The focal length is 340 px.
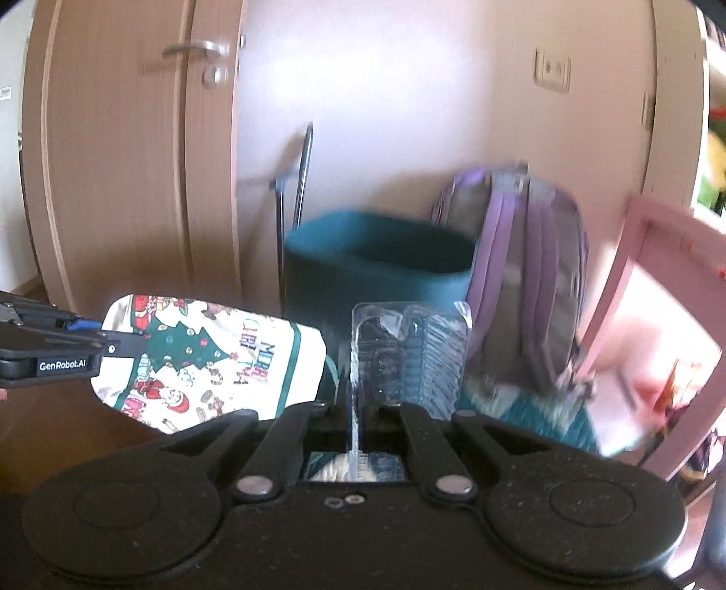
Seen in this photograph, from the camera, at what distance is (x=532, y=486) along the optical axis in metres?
0.05

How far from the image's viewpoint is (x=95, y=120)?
0.59 metres

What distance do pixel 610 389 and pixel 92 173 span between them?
1562mm

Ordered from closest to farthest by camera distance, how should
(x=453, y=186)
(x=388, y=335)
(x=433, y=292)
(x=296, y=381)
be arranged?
1. (x=388, y=335)
2. (x=296, y=381)
3. (x=433, y=292)
4. (x=453, y=186)

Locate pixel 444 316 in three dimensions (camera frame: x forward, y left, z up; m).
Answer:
(0.132, -0.035, -0.002)

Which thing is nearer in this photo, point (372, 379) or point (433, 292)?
point (372, 379)

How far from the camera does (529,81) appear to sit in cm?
54.2

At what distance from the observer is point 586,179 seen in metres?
0.61

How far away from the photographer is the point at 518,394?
594mm

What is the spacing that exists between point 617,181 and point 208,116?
964 mm

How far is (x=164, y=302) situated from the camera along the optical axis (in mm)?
224

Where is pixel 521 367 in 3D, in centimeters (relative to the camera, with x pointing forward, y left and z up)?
(60.1, -32.3, -11.2)

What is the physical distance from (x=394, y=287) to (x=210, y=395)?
194 mm

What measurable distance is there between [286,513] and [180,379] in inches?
8.57

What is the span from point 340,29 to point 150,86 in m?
0.47

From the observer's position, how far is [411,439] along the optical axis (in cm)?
7.5

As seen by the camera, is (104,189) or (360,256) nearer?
(360,256)

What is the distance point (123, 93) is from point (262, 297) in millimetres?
722

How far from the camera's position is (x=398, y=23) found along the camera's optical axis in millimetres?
545

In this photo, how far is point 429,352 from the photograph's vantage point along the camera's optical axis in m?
0.13

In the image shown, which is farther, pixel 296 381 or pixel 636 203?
pixel 636 203

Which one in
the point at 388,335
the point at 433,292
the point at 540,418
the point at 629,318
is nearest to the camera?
the point at 388,335

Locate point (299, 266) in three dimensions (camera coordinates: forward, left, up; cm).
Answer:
(35.8, 6.2, 4.7)
